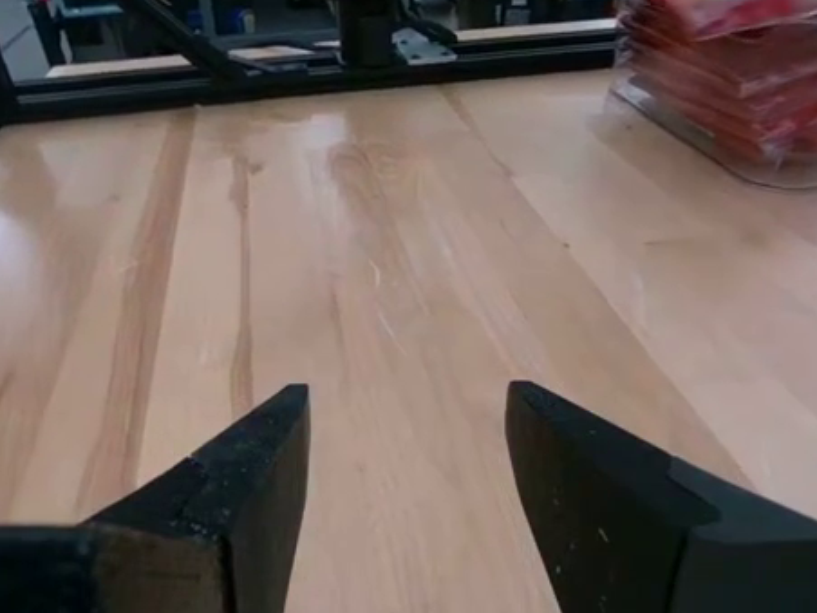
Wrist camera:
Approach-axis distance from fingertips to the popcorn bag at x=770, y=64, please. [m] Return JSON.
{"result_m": 0.297}
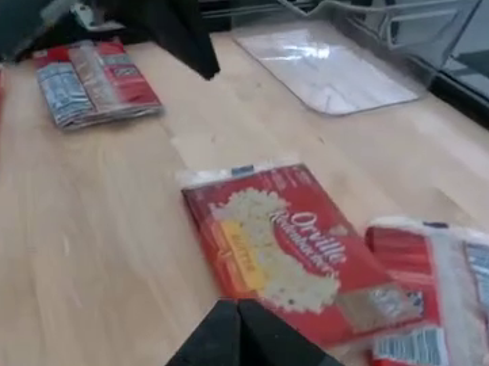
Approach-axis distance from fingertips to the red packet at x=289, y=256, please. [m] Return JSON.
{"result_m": 0.174}
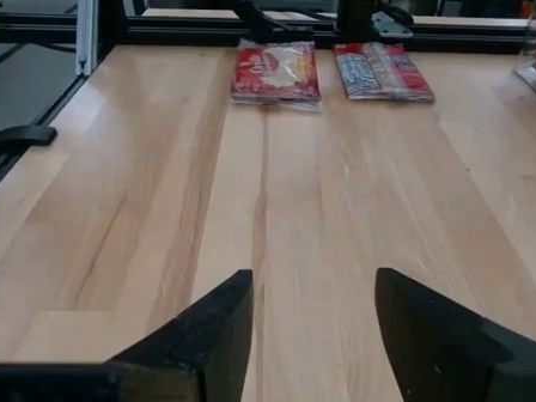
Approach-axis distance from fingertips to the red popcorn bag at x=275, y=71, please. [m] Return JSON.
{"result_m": 0.413}
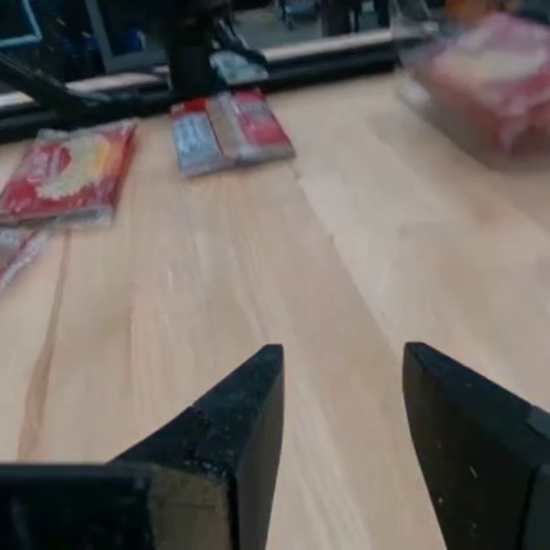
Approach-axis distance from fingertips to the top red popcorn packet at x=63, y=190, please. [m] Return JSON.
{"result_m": 0.314}
